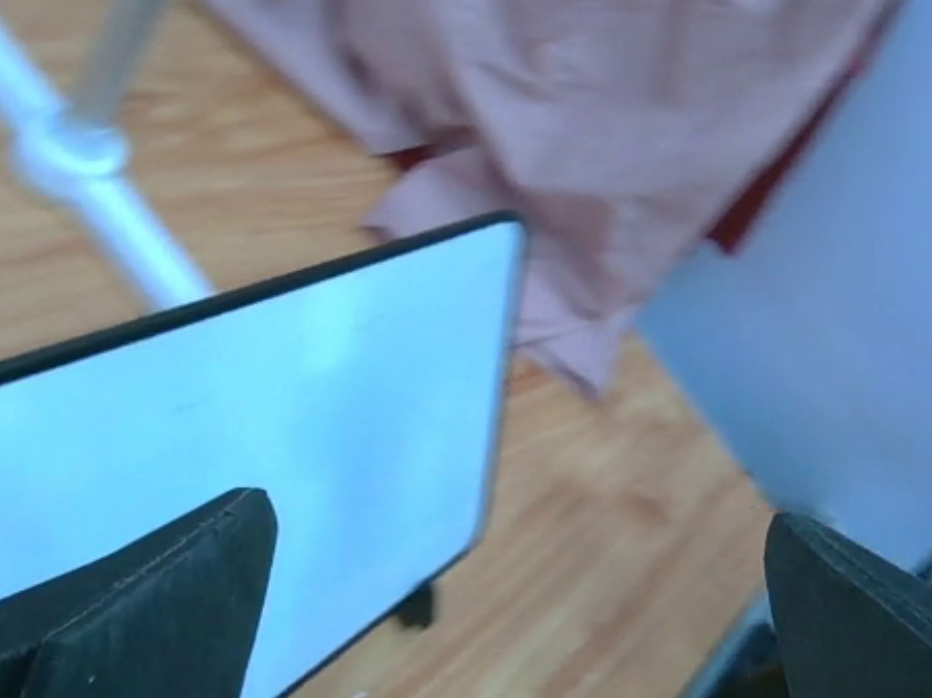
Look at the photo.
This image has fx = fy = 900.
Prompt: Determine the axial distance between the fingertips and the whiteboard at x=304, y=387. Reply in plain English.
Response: The approach-axis offset between the TCP and the whiteboard at x=304, y=387 is 0.140 m.

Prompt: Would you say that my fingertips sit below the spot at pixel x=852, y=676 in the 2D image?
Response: No.

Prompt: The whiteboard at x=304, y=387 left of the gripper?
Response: Yes

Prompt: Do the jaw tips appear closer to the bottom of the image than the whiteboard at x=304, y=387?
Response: Yes.

